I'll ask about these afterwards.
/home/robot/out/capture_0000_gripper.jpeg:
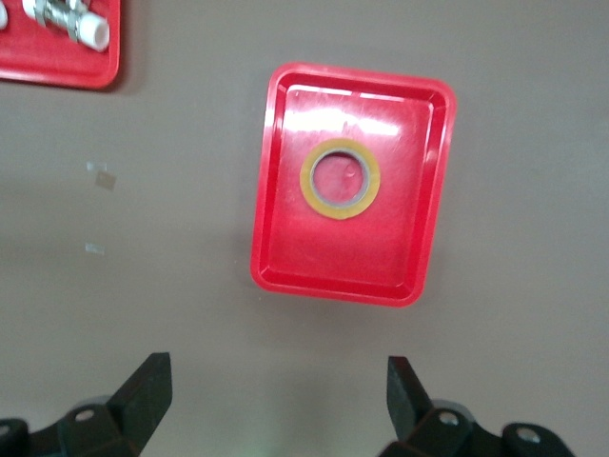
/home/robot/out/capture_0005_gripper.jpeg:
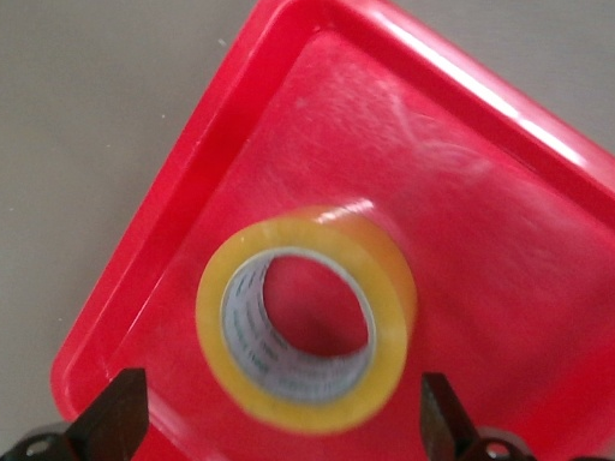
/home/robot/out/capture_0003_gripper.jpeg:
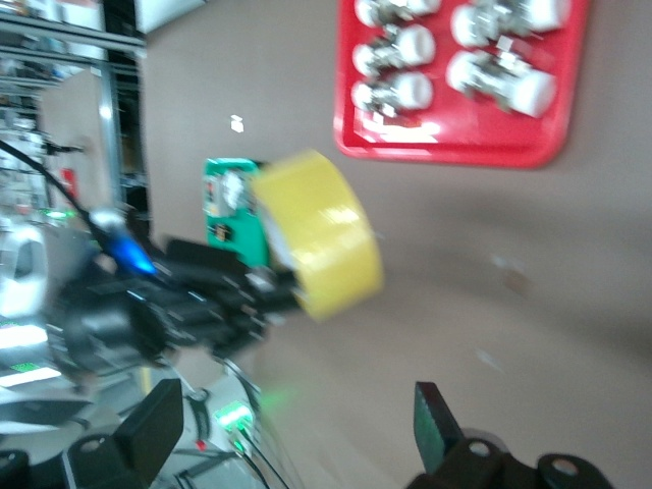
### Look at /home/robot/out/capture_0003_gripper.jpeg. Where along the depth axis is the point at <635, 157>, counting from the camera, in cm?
36.3

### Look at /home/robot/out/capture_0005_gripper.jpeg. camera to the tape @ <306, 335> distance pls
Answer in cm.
28.9

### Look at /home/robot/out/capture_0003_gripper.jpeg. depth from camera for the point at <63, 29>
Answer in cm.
118.2

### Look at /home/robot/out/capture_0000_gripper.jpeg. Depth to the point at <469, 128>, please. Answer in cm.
54.4

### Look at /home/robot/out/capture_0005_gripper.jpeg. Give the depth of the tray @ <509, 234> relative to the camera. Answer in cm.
23.7

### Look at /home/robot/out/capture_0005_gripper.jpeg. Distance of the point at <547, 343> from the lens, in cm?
24.2

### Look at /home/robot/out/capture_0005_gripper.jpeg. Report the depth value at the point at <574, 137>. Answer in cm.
19.5

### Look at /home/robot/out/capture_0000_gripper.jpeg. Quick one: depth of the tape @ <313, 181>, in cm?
56.3

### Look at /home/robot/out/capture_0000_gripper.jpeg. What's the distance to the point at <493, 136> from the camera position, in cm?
54.5

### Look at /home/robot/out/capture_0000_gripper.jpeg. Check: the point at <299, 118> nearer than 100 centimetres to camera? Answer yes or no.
Yes.

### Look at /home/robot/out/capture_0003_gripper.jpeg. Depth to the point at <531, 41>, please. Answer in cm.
40.5

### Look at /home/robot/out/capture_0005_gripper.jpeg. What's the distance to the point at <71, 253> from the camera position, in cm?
33.9

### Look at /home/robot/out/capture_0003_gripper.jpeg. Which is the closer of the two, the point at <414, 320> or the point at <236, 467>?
point at <414, 320>

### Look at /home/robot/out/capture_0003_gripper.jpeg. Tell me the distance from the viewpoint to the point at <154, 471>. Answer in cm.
12.6

